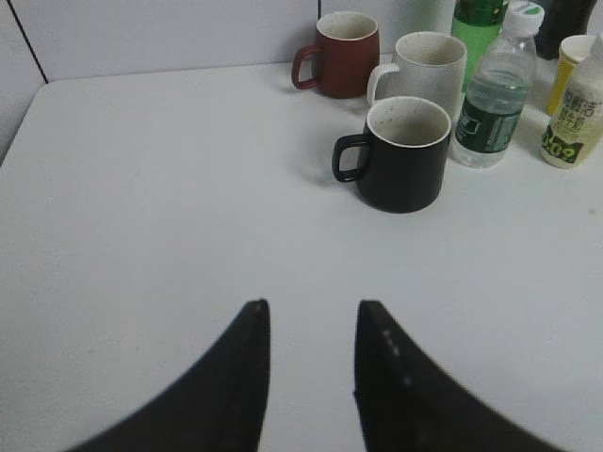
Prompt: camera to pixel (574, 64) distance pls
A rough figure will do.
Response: Depth: 20 in.

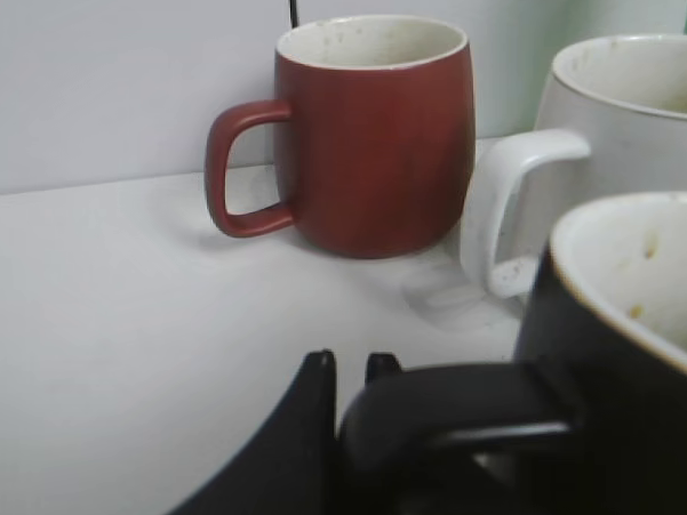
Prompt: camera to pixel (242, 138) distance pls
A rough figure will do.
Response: Depth: 12 in.

